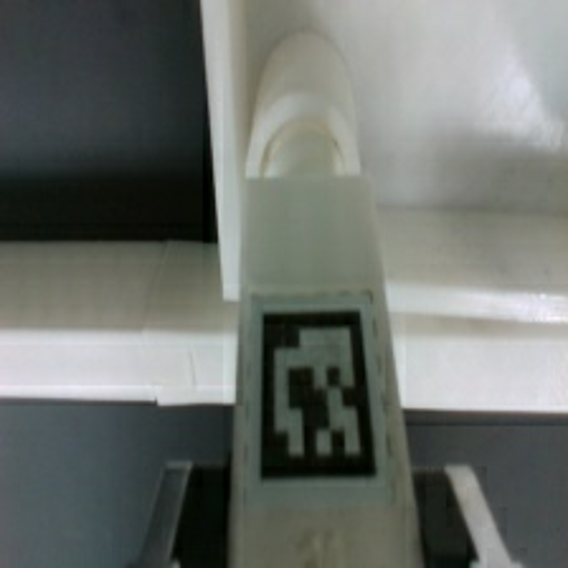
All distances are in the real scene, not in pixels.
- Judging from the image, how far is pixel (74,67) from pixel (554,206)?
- around 0.166m
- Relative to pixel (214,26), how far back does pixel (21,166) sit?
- around 0.047m
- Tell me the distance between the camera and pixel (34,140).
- around 0.146m
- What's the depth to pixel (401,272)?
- around 0.129m
